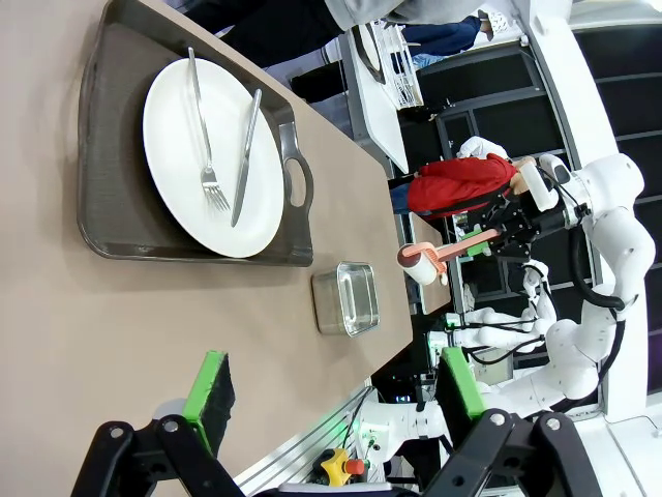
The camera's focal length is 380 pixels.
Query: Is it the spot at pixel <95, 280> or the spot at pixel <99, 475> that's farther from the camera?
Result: spot at pixel <95, 280>
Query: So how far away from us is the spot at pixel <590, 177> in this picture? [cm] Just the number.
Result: 50.8
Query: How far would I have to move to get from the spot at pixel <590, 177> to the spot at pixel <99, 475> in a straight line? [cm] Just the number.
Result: 68.0
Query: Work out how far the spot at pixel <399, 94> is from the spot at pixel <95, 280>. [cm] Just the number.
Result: 180.6
